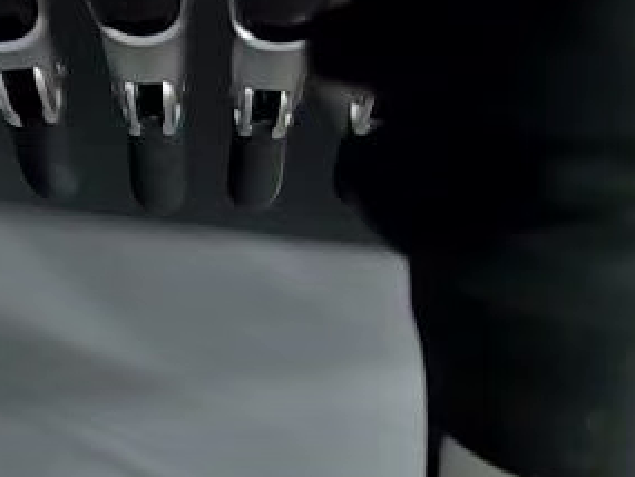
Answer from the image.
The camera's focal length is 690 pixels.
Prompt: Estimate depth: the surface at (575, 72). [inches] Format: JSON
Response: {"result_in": 2.7}

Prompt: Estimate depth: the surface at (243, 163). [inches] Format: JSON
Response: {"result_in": 6.2}

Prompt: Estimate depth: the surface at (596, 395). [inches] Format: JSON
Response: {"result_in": 3.3}

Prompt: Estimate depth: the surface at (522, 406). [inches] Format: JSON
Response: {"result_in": 3.5}

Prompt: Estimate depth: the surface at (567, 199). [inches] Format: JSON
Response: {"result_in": 3.0}

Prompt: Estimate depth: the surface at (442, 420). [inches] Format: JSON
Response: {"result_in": 4.0}

